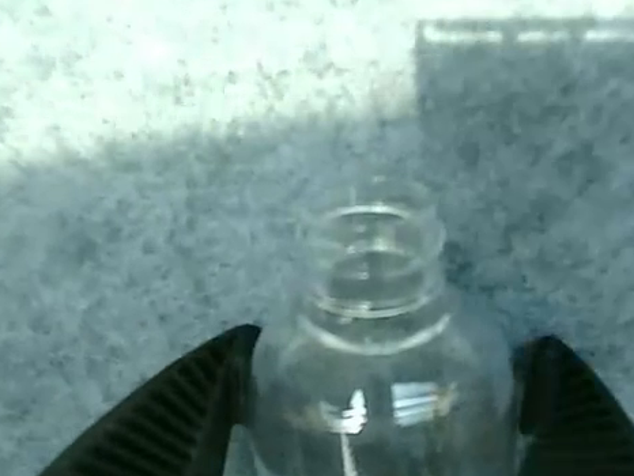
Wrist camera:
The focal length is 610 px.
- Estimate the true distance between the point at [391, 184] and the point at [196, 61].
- 4 cm
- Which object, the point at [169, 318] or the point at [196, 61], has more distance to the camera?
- the point at [169, 318]
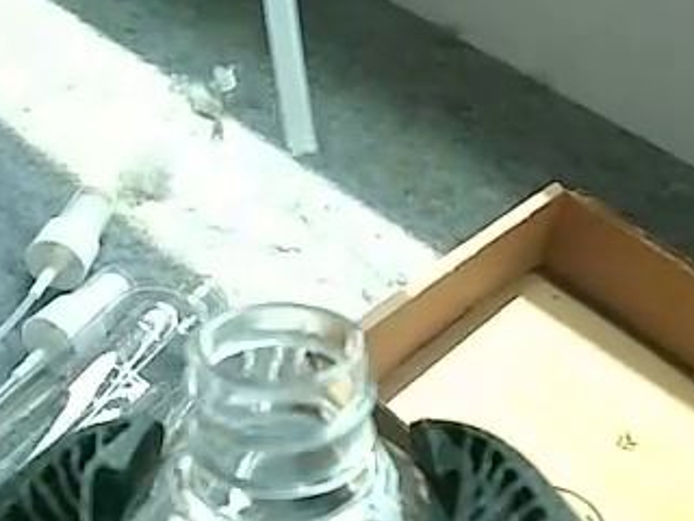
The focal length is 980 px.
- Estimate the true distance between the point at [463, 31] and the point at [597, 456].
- 29 cm
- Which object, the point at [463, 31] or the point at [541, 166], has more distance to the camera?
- the point at [463, 31]
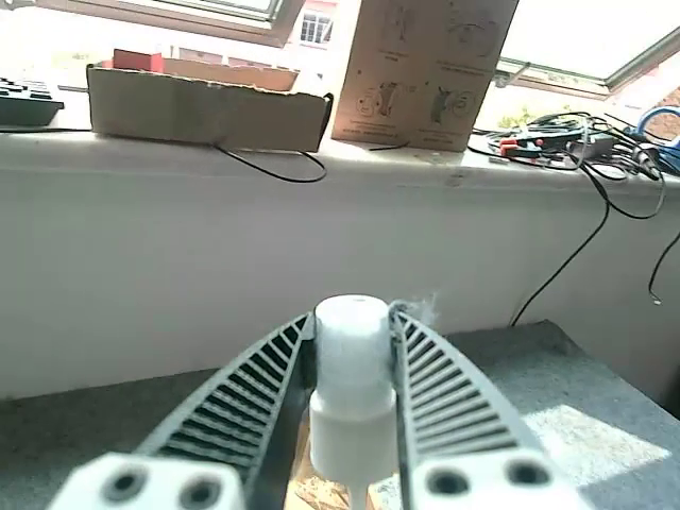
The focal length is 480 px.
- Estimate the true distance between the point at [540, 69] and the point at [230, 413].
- 124 cm
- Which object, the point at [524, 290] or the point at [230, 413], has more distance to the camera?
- the point at [524, 290]
